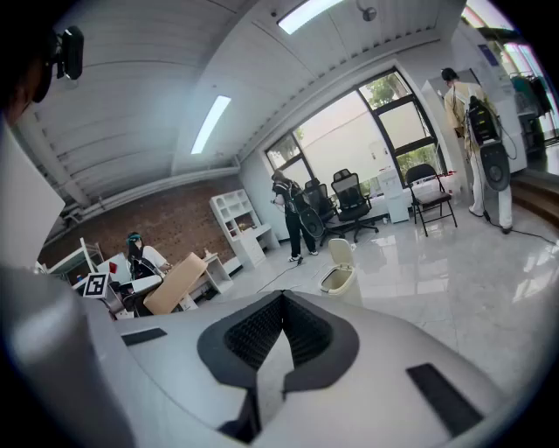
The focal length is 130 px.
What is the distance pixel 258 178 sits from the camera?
3.339m

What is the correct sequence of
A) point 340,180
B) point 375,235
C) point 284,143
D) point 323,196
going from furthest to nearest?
point 284,143
point 323,196
point 340,180
point 375,235

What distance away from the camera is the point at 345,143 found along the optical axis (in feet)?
7.258

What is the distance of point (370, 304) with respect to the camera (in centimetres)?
79.1

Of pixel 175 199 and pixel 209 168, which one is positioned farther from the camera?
pixel 209 168

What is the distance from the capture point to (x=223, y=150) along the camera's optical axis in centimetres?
276.9

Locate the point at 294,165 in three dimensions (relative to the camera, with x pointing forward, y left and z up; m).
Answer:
(2.989, -0.290, 1.403)

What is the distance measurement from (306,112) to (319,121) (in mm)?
326

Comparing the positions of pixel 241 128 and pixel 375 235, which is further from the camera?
pixel 241 128

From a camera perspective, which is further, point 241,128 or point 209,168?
point 209,168

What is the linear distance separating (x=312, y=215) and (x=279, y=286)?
1124mm

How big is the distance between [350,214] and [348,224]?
0.711 meters

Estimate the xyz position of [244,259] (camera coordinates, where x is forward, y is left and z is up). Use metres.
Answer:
(2.922, 0.885, -0.800)

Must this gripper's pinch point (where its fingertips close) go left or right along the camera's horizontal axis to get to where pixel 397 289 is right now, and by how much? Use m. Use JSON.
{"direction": "right", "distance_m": 0.895}

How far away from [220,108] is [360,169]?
253.0 centimetres

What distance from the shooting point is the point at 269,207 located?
136.83 inches

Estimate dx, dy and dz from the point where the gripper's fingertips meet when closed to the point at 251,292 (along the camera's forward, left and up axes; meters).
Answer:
(1.708, 0.462, -0.959)

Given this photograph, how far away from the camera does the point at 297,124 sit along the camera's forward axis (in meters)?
2.515

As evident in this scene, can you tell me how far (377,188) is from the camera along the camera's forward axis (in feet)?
7.212

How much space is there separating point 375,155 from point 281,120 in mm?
1930

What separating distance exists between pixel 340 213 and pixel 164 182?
10.844 feet

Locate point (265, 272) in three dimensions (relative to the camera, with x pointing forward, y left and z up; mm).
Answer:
(2324, 320, -875)

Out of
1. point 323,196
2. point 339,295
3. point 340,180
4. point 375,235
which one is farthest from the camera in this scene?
point 323,196

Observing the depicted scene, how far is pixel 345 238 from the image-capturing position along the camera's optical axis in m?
2.119

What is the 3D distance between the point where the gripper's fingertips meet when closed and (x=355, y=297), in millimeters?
955

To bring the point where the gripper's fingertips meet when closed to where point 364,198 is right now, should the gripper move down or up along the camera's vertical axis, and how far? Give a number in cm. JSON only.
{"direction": "up", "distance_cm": 49.2}

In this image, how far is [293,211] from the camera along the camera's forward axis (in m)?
1.941
